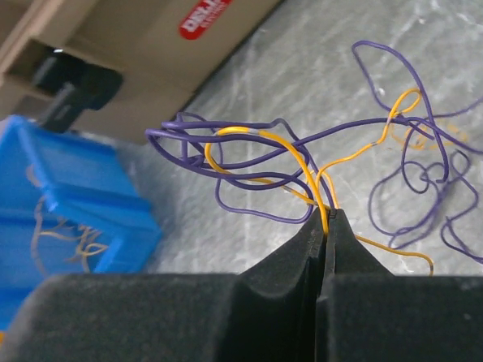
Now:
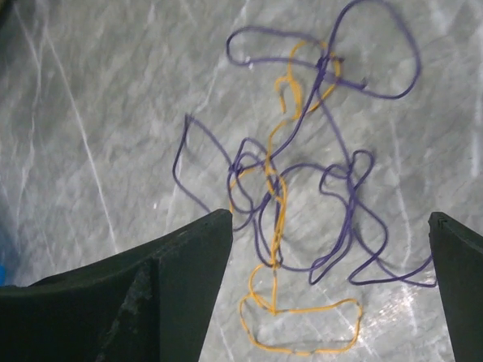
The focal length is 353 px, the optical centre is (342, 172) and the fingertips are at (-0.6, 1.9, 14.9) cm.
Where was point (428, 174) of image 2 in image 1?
out of view
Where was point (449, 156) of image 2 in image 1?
out of view
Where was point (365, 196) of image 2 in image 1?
[457, 191]
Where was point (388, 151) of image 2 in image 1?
[481, 157]
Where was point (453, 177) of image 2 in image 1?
out of view
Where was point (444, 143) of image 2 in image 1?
out of view
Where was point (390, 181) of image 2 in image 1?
[481, 180]
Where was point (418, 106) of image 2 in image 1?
out of view
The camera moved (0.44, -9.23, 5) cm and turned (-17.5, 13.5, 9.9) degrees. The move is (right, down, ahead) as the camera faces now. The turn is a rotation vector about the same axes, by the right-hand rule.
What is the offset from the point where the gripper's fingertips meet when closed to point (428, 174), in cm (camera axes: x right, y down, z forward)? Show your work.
Match in image 1: out of view, so can't triangulate
Estimated depth: about 20.7 cm
Right of the camera = (x - centre x) * depth / focal length = (428 - 342) * 20.7 / 353 = 5.0 cm
Down from the camera = (y - centre y) * depth / focal length = (174 - 172) * 20.7 / 353 = 0.1 cm
From the fingertips = (right, down, depth) - fingertips = (5.0, 0.1, 20.7) - (-0.6, 1.9, 14.9) = (5.6, -1.8, 5.8) cm
Between the fingers? no
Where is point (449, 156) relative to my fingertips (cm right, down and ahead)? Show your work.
Match in image 1: out of view, so can't triangulate
Estimated depth: about 20.2 cm
Right of the camera = (x - centre x) * depth / focal length = (449 - 342) * 20.2 / 353 = 6.1 cm
Down from the camera = (y - centre y) * depth / focal length = (156 - 172) * 20.2 / 353 = -0.9 cm
From the fingertips = (right, down, depth) - fingertips = (6.1, -0.9, 20.2) - (-0.6, 1.9, 14.9) = (6.7, -2.8, 5.3) cm
Between the fingers? no
